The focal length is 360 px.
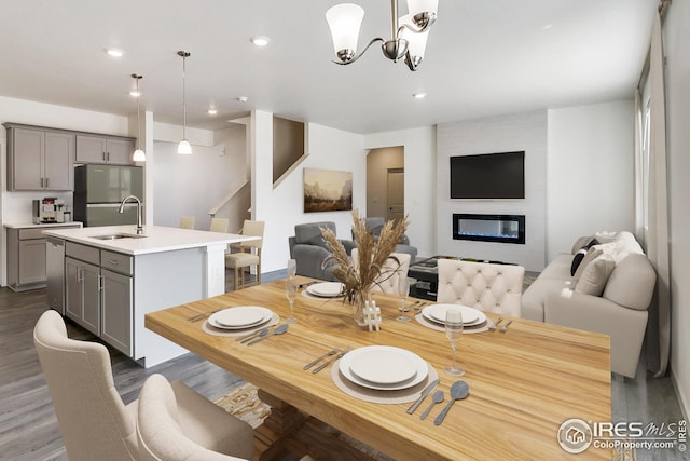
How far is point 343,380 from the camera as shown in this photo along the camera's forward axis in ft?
3.27

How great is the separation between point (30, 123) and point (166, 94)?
219 centimetres

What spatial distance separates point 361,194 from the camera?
830 cm

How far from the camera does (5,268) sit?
506 centimetres

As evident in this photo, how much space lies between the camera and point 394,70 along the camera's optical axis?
3.99m

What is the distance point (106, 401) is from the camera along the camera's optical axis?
0.81 meters

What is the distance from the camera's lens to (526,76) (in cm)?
421

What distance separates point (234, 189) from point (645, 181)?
673 centimetres

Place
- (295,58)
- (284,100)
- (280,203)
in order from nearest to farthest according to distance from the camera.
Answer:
(295,58) < (284,100) < (280,203)

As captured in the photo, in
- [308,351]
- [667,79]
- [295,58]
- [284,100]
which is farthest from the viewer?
[284,100]

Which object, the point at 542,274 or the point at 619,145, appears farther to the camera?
the point at 619,145

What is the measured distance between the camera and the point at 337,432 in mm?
1904

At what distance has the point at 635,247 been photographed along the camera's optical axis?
128 inches

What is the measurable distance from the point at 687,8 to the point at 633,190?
3978 millimetres

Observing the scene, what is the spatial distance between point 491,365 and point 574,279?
8.78 feet

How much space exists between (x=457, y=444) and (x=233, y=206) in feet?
22.1

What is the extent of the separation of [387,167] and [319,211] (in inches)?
129

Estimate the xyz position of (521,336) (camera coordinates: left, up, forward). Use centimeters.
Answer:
(-65, -39, 132)

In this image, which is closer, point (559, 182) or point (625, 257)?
point (625, 257)

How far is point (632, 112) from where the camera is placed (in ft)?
17.2

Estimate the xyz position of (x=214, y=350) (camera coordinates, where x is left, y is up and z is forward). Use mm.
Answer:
(444, -406, 1215)

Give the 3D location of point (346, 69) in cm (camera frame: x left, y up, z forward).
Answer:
(-2, 178, 398)

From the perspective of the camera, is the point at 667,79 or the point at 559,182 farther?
the point at 559,182
